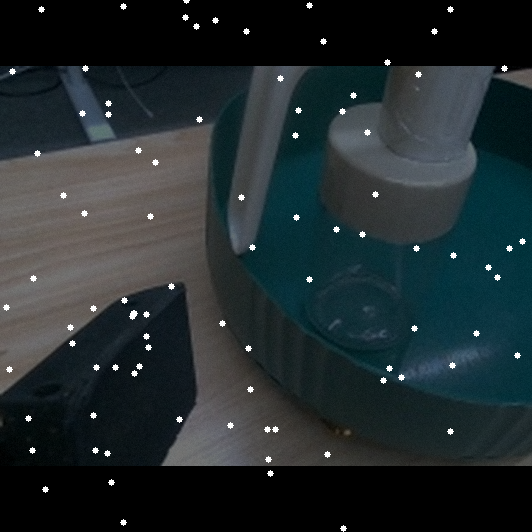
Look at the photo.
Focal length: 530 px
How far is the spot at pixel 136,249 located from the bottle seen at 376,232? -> 20.0cm
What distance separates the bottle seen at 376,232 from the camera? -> 20.0cm
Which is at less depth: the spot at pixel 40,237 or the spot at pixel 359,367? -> The spot at pixel 359,367
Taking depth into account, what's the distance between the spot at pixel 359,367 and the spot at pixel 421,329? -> 10.4cm
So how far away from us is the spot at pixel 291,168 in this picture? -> 37.0cm
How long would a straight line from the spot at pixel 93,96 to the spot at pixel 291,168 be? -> 155.9cm
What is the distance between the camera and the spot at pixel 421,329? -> 27.9cm
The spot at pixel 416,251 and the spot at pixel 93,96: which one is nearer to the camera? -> The spot at pixel 416,251
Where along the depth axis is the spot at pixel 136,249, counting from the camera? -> 35.8cm
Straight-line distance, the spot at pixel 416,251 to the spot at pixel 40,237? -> 25.5cm
